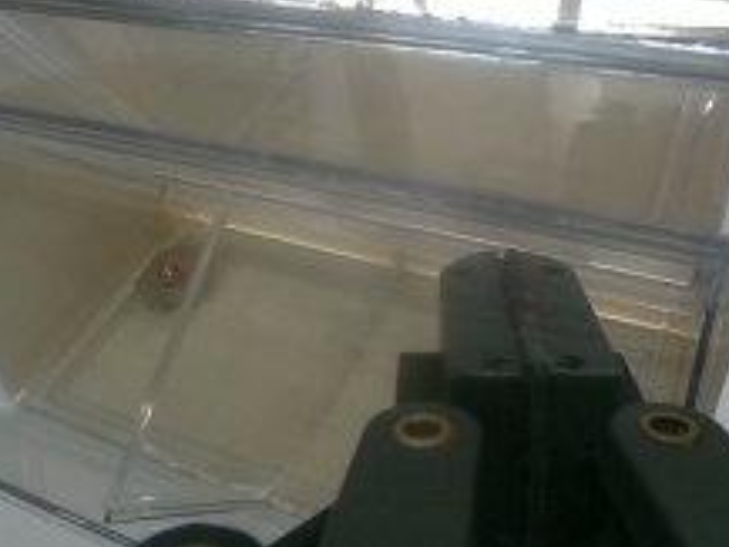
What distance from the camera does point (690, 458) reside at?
66mm

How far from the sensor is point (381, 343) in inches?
11.92

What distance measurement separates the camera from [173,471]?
286 millimetres

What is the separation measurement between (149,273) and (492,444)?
0.296 metres

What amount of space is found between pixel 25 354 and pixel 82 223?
60 mm

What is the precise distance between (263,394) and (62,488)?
3.24 inches

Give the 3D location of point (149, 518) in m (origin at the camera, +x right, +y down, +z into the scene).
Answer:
(-0.077, 0.089, 0.274)

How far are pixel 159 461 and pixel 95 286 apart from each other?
0.305ft

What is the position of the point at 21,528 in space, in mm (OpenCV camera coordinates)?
(-125, 94, 281)

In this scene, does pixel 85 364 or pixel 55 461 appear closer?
pixel 55 461

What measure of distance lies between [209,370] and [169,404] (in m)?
0.020

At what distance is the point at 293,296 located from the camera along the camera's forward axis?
33.0 centimetres

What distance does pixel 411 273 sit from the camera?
0.327 m

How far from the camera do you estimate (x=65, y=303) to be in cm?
32.9

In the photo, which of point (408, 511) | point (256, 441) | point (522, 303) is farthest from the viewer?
point (256, 441)

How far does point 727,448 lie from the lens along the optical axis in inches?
2.65

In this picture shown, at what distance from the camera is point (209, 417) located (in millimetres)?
297

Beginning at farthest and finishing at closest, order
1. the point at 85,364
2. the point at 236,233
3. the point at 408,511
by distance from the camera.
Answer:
the point at 236,233 → the point at 85,364 → the point at 408,511

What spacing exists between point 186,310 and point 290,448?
9.2 centimetres

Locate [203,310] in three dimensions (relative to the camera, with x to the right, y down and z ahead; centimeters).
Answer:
(-7.1, 1.7, 33.6)

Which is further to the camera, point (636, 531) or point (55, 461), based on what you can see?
point (55, 461)

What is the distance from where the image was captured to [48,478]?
0.966 ft

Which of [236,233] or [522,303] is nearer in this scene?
[522,303]
